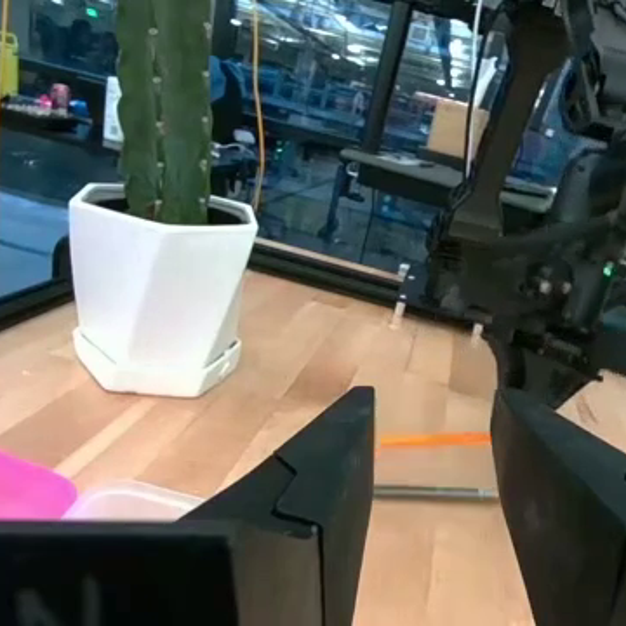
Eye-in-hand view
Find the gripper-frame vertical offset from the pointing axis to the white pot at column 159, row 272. 1.8 inches down
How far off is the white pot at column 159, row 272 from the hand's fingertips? around 12.9 inches
